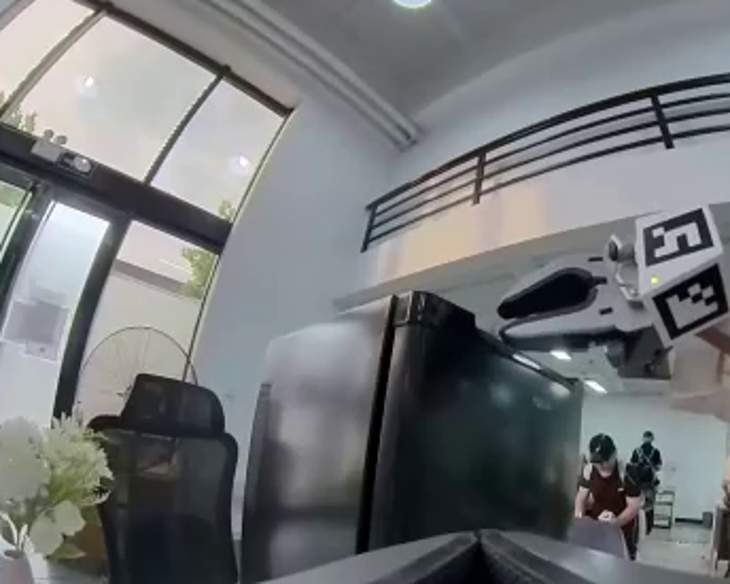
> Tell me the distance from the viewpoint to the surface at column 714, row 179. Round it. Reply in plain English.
The surface at column 714, row 179 has a depth from the camera of 1.0 meters.
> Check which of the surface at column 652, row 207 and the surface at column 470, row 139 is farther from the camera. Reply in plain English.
Between the surface at column 470, row 139 and the surface at column 652, row 207, the one that lies farther from the camera is the surface at column 470, row 139.
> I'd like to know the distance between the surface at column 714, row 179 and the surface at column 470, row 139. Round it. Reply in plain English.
A straight line from the surface at column 714, row 179 to the surface at column 470, row 139 would be 2.6 meters long.
